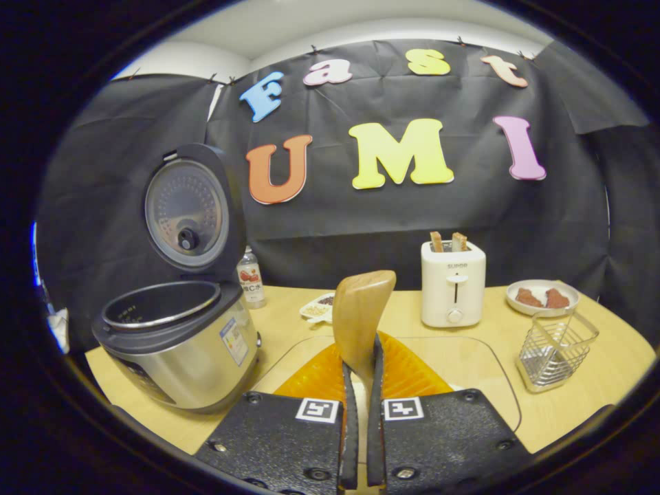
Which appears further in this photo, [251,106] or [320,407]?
[251,106]

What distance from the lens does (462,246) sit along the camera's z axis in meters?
0.375

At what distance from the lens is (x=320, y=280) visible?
80.7 centimetres

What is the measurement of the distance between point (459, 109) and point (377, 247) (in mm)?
696

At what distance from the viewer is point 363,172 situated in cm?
72.0

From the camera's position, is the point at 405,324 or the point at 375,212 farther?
the point at 375,212

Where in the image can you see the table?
(578,401)

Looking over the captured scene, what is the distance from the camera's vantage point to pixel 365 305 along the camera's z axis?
98 mm

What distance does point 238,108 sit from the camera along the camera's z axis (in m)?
0.830

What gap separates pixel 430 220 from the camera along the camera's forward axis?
65.9 centimetres

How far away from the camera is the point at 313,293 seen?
0.714 metres

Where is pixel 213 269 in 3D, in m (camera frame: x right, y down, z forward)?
(-0.173, 0.036, 0.291)

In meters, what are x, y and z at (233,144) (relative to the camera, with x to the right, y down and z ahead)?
(-0.469, -0.537, 0.857)

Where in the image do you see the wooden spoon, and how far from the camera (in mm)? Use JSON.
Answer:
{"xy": [361, 312], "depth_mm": 98}

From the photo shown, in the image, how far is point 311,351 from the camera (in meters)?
0.350

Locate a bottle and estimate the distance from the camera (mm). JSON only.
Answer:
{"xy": [250, 279], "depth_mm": 555}

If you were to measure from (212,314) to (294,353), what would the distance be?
0.680ft

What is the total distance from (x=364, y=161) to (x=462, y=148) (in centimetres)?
35.6

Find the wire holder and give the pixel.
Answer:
[555,351]

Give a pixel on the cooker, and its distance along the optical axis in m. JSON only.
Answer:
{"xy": [183, 337], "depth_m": 0.146}

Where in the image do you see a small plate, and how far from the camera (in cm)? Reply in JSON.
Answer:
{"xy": [542, 296], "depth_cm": 33.3}

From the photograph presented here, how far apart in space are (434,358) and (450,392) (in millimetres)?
283

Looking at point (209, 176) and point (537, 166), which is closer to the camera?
point (209, 176)
